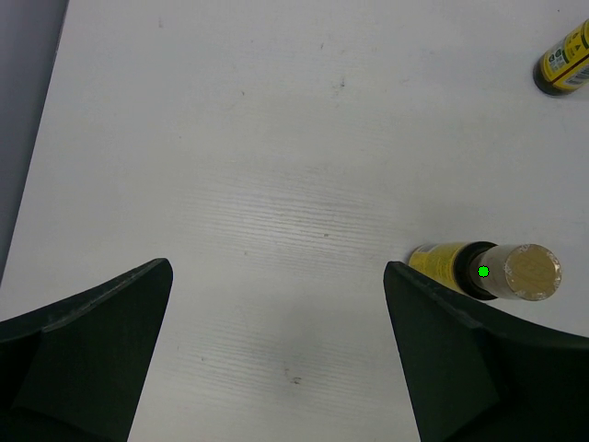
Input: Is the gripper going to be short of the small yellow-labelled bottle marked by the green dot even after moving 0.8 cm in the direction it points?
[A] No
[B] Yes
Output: B
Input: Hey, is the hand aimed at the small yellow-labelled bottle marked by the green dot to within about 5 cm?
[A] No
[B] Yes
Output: A
